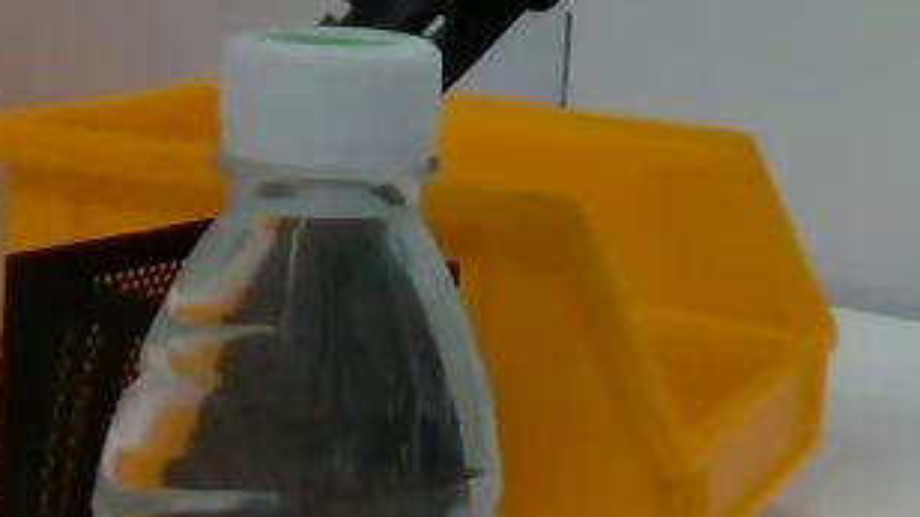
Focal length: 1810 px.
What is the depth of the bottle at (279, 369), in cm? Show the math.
Real span ≈ 5.0 cm
Edges: (138, 369), (485, 369)
Span in the image = 485 - 138 = 347 px
Depth = focal length * real span / span in the image = 1810 * 5.0 / 347 = 26.1 cm
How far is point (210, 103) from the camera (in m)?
0.608
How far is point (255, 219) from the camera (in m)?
0.265
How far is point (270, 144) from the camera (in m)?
0.260
